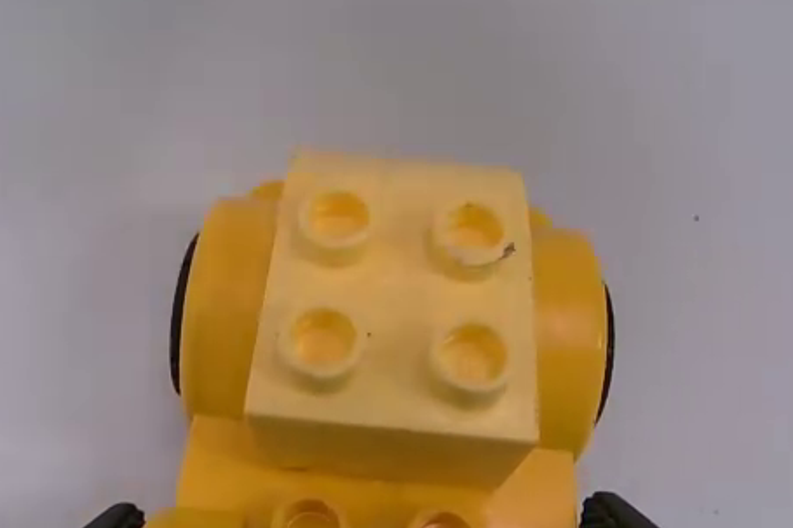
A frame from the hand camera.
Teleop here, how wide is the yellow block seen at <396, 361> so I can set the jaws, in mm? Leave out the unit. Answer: 30
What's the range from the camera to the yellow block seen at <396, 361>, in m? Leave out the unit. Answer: 0.075
